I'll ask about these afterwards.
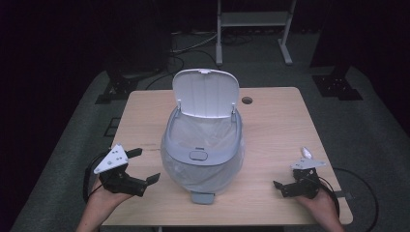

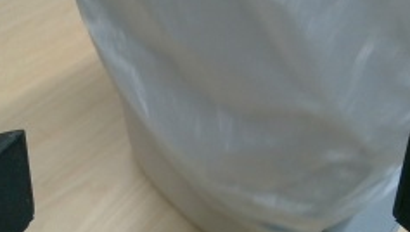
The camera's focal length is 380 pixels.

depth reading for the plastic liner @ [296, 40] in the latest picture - 4 inches
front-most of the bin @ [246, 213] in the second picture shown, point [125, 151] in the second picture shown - the bin @ [246, 213] in the second picture shown
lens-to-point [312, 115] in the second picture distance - 5 inches
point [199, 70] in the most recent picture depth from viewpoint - 5 inches
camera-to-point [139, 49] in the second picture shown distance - 6 inches
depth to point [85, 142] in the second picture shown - 13 inches
